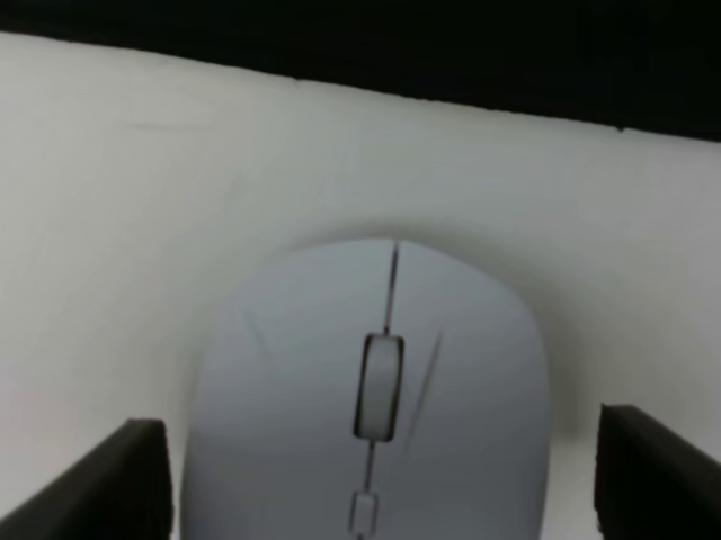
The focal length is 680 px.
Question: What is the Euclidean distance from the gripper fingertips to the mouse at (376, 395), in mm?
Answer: The mouse at (376, 395) lies roughly 13 millimeters from the fingertips.

